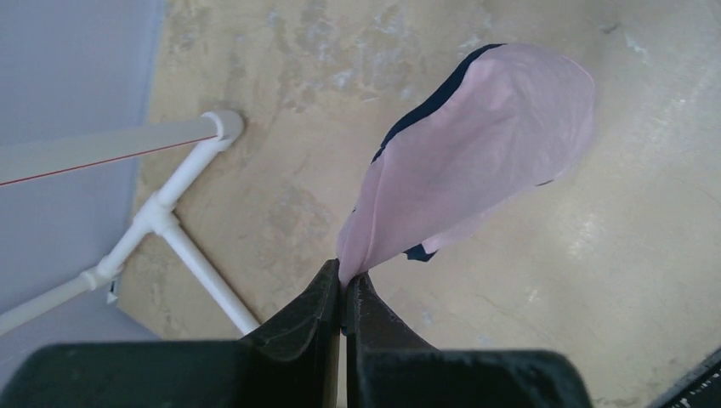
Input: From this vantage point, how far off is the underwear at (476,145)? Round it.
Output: 17 centimeters
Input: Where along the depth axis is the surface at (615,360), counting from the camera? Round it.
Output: 39 centimeters
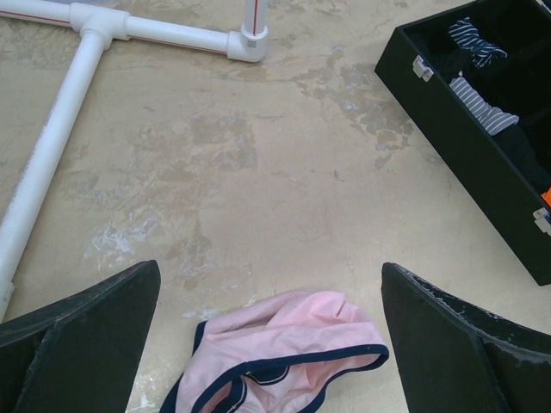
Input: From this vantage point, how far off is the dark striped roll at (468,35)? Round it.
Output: 50 centimeters
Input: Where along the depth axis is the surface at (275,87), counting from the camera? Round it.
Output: 49 centimeters
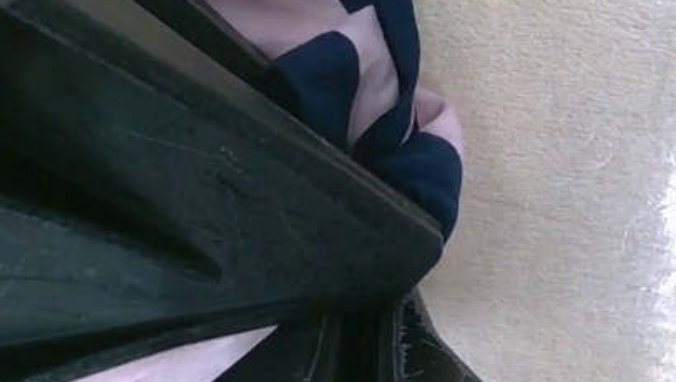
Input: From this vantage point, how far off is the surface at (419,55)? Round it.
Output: 14 centimeters
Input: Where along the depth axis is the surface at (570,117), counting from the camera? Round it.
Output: 14 centimeters
